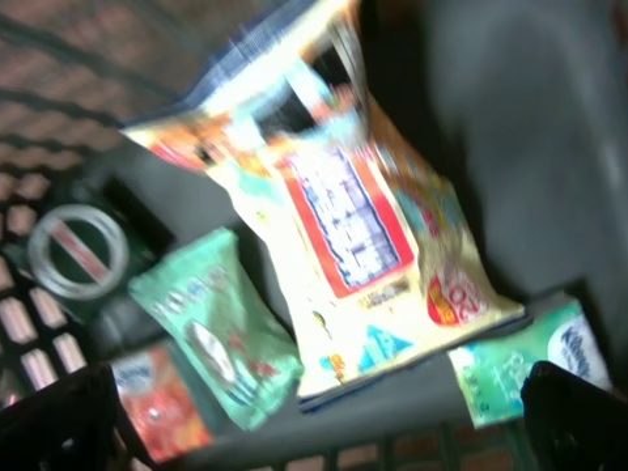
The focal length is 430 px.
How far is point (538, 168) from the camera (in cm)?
23.6
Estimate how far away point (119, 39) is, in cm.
15.3
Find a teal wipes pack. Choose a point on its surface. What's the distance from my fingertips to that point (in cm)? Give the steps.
Where the fingertips would meet: pixel (311, 386), depth ≈ 9.5 cm
Teal wipes pack: pixel (195, 292), depth ≈ 24.9 cm
Forward = object depth - fingertip depth = 24.9 - 9.5 = 15.4 cm
Right of the fingertips ≈ -6.9 cm
Down from the fingertips ≈ -0.1 cm
Distance = √(forward² + right² + down²) = √(15.4² + (-6.9)² + (-0.1)²) = 16.9 cm
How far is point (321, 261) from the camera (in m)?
0.209
